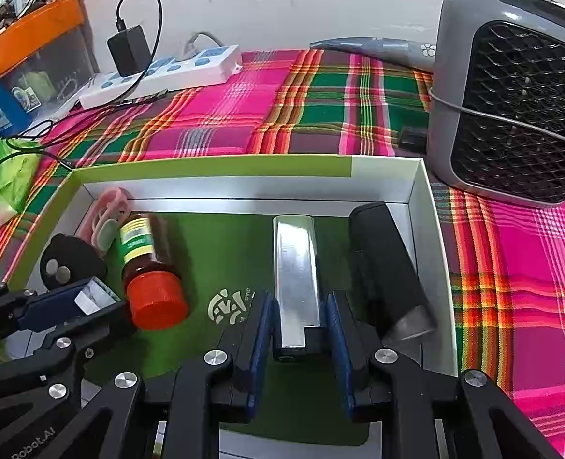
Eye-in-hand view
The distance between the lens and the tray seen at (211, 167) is 0.17 meters.
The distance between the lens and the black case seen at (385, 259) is 0.12 meters.
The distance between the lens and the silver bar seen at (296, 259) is 0.14 meters.
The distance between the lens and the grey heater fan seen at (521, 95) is 0.10 meters.
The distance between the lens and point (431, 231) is 0.12 meters.
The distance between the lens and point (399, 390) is 0.06 meters.
